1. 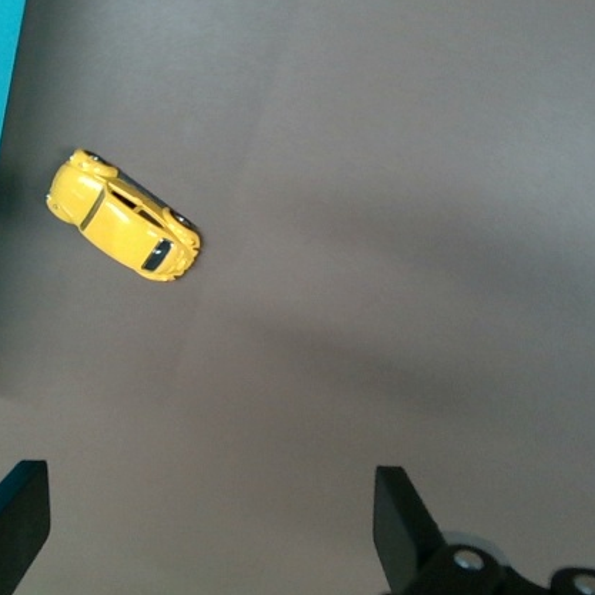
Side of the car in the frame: left.
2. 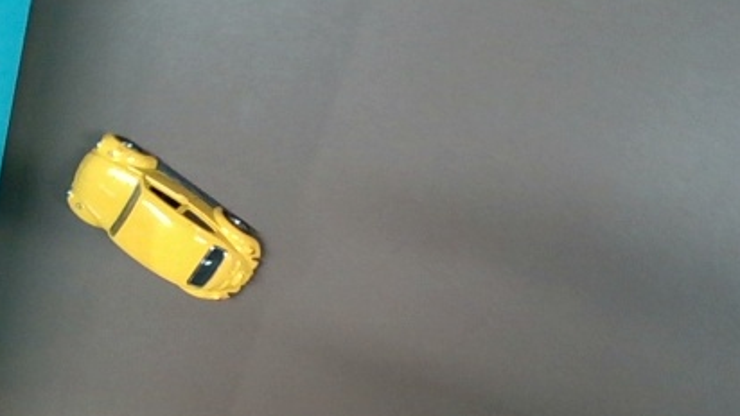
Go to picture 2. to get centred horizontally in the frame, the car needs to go right.
